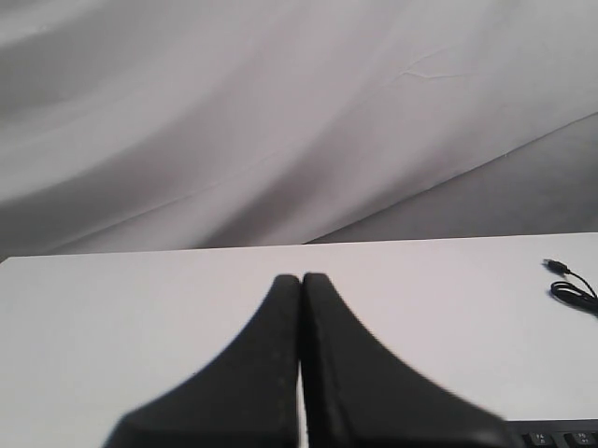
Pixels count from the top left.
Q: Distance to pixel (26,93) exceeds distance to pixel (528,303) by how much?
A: Approximately 23.1 centimetres.
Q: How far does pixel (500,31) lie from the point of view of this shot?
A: Approximately 62.5 centimetres.
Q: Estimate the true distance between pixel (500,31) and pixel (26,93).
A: Approximately 65.6 centimetres.
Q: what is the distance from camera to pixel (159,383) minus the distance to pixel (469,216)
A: Approximately -35.9 centimetres.
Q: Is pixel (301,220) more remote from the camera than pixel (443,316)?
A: Yep.
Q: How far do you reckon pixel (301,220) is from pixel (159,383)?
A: Approximately 40.4 centimetres.
